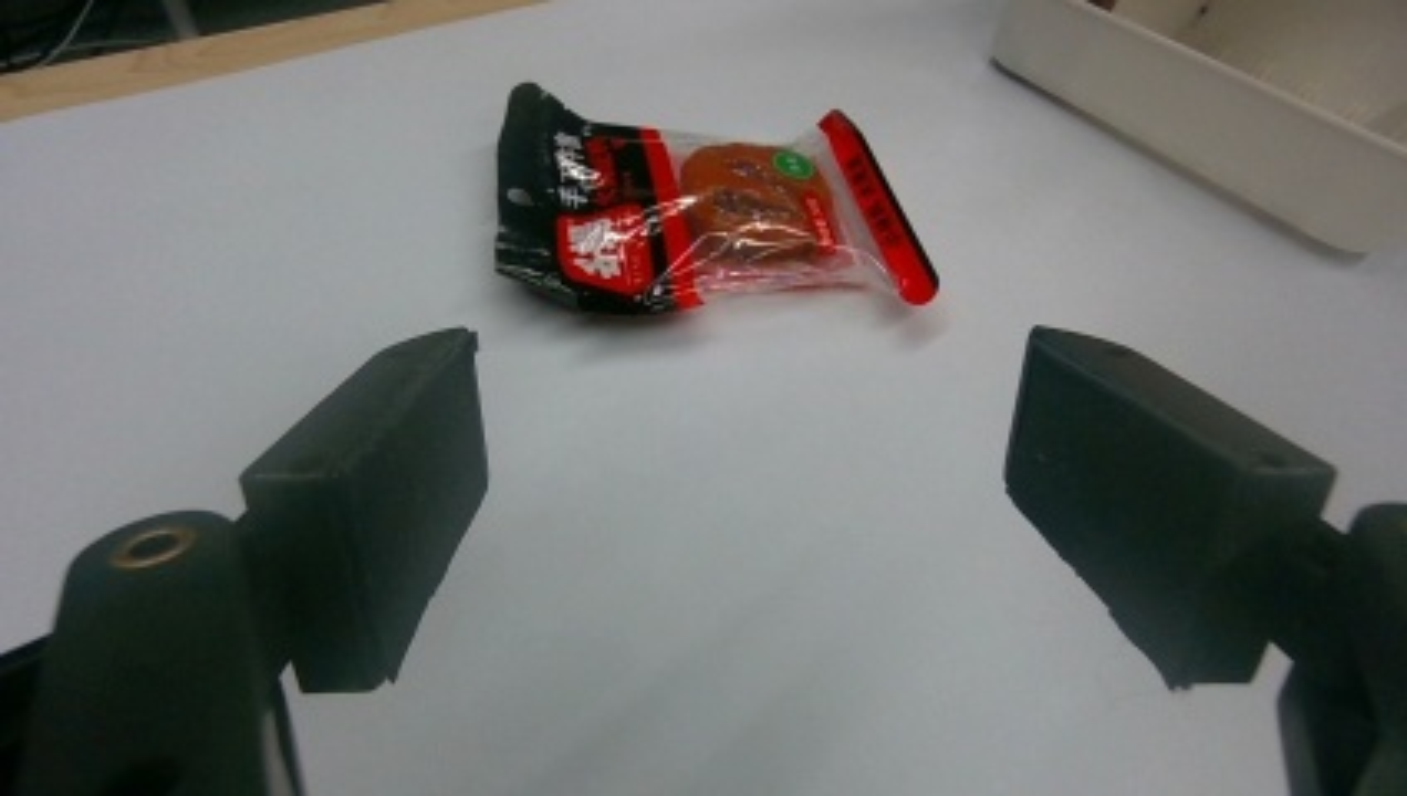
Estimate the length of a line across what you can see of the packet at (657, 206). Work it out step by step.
Real span: about 15.1 cm
Edges: (498, 192), (908, 228)
Apparent span = sqrt((908 - 498)^2 + (228 - 192)^2) = 412 px
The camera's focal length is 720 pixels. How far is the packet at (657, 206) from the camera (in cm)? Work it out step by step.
Distance = focal length * real span / apparent span = 720 * 15.1 / 412 = 26.4 cm
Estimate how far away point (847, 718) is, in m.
0.18
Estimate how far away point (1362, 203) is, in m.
0.30
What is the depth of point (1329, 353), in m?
0.29
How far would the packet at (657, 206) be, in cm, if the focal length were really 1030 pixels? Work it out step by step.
Distance = focal length * real span / apparent span = 1030 * 15.1 / 412 = 37.8 cm
